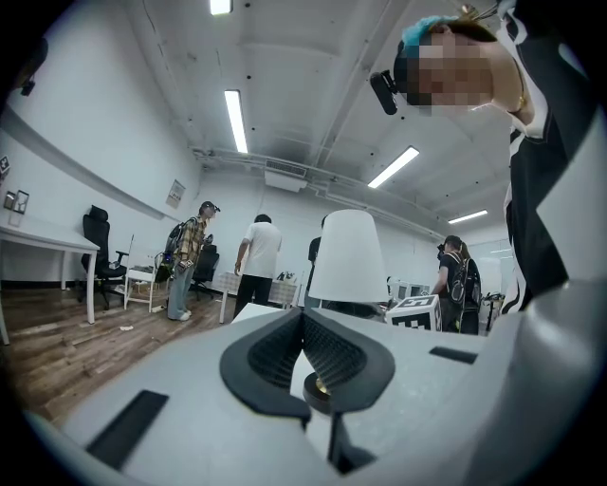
* **point 377,194 z-depth:** 3.7 m
* **point 243,229 z-depth:** 3.2 m
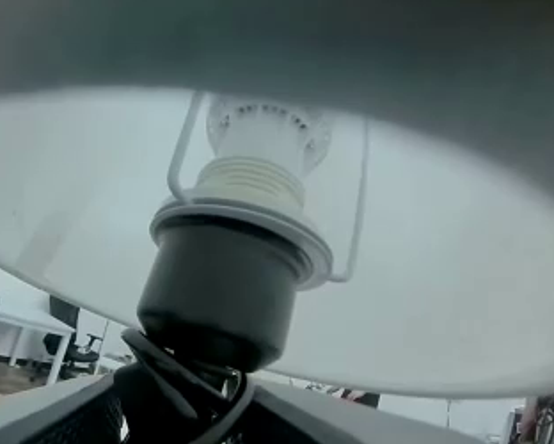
* **point 9,366 z-depth:** 1.5 m
* **point 4,343 z-depth:** 1.6 m
